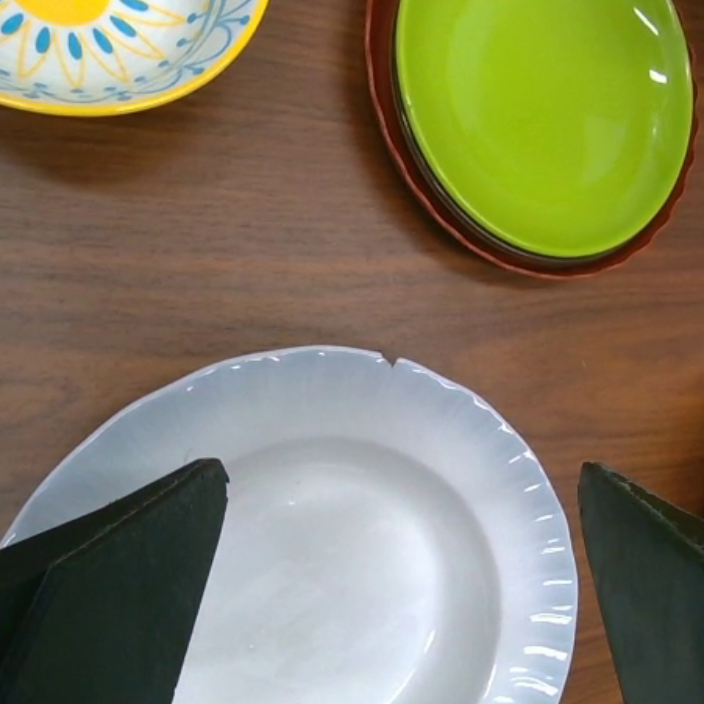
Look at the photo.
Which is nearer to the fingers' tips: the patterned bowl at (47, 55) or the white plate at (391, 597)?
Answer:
white plate
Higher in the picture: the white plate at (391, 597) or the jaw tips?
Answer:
the jaw tips
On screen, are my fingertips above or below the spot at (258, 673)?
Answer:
above
